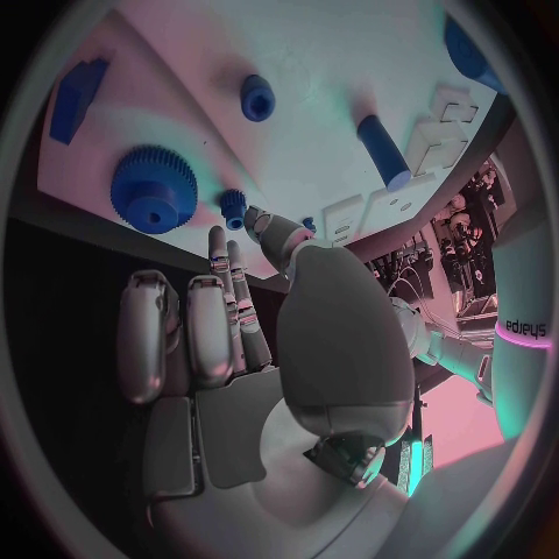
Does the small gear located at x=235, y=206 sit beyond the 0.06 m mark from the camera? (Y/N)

Y

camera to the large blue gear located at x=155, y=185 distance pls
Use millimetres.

Maybe 73 mm.

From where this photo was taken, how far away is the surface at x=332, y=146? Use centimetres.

9.5 cm.

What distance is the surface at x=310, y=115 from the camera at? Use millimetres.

The depth is 71 mm.

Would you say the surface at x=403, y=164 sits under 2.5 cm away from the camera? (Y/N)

N

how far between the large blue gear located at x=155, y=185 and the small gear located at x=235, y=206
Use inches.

My estimate is 2.4 in.

